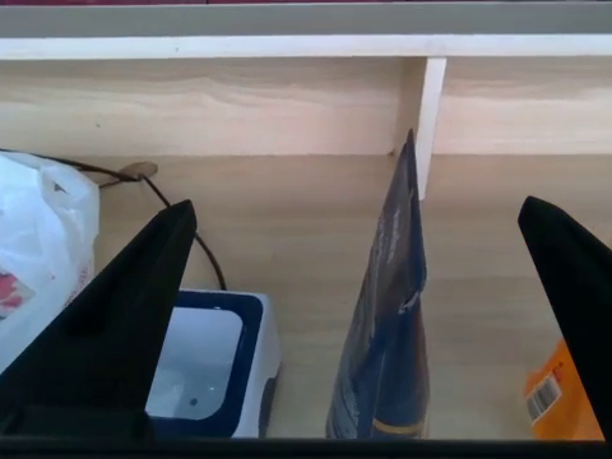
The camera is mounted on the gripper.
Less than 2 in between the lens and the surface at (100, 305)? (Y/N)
N
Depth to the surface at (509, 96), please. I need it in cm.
Somewhere near 47.1 cm.
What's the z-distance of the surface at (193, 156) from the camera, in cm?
Approximately 55.6 cm.
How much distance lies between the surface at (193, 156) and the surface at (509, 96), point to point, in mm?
Roughly 394 mm in a straight line.
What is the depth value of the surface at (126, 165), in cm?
I'd say 55.4 cm.
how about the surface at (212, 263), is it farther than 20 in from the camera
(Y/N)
N
